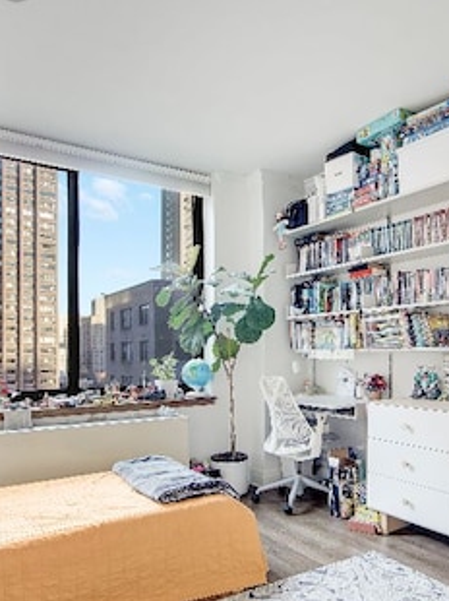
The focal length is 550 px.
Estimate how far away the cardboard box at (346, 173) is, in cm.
385.8
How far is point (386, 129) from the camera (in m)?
3.521
